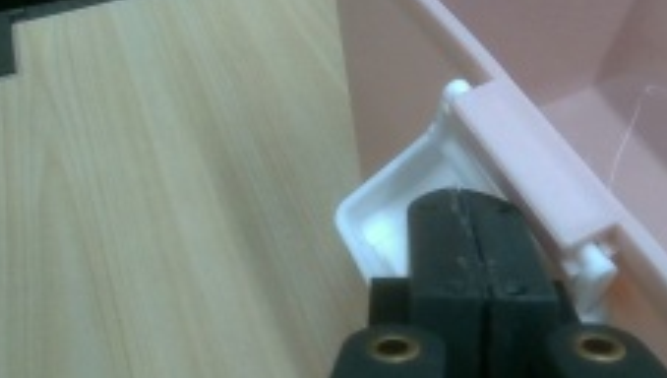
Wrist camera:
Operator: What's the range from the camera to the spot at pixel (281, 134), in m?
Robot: 0.274 m, roughly.
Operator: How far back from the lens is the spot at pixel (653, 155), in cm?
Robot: Somewhere near 25.4 cm.
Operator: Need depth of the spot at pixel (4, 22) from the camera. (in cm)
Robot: Approximately 33.0 cm.
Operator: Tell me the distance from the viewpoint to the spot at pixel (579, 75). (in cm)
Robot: Roughly 26.6 cm.
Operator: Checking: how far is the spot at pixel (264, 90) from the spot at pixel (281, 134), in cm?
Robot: Estimated: 2.9 cm.
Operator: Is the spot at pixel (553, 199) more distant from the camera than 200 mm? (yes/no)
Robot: no
